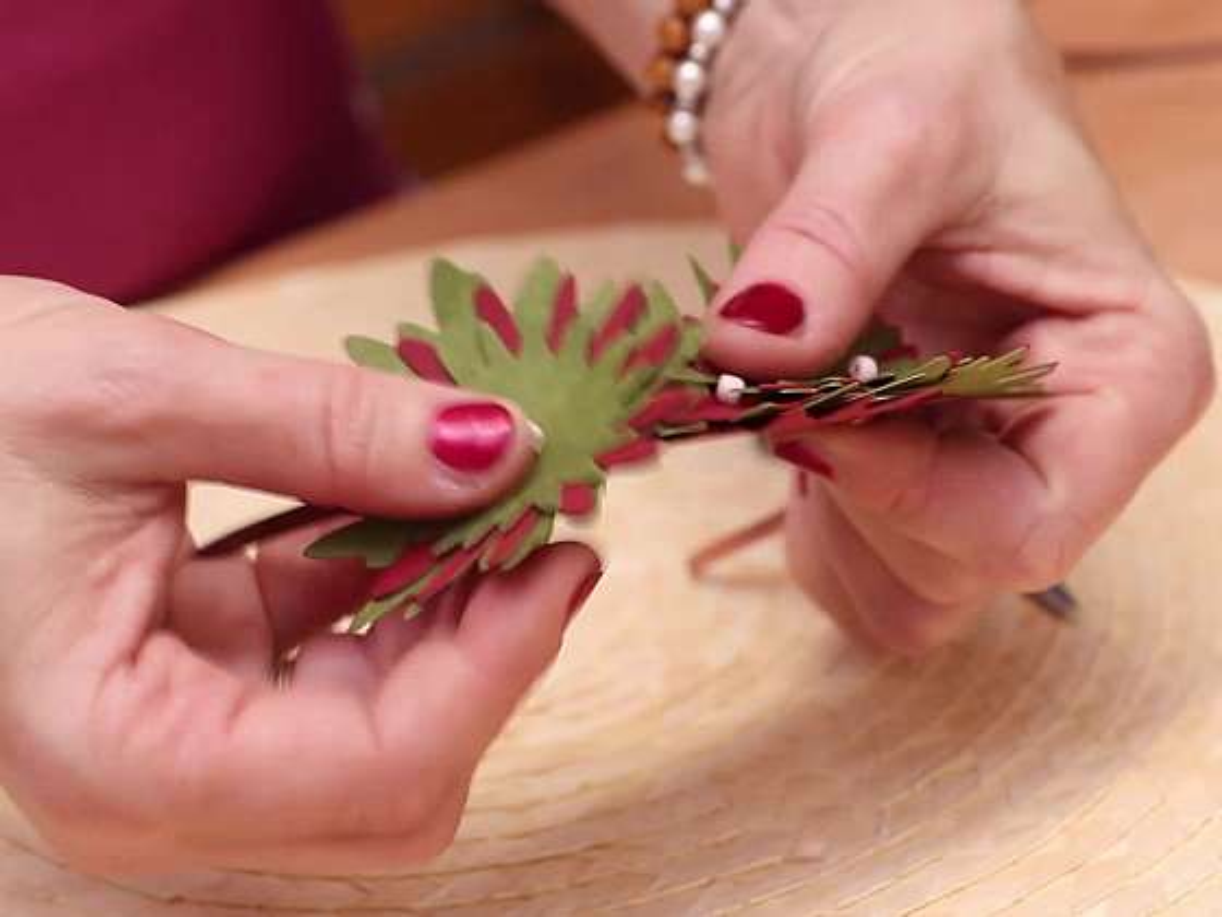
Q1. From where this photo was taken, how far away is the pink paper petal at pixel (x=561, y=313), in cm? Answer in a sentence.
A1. The pink paper petal at pixel (x=561, y=313) is at a depth of 41.4 centimeters.

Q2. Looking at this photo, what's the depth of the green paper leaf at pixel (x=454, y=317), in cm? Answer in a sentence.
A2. The green paper leaf at pixel (x=454, y=317) sits 41.4 centimeters from the camera.

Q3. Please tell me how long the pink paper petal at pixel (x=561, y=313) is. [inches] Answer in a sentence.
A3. Lengthwise, the pink paper petal at pixel (x=561, y=313) comes in at around 0.5 inches.

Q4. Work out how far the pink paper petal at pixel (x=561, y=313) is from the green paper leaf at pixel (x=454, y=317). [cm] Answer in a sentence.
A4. Taking depth into account, the pink paper petal at pixel (x=561, y=313) and the green paper leaf at pixel (x=454, y=317) are 1.6 centimeters apart.

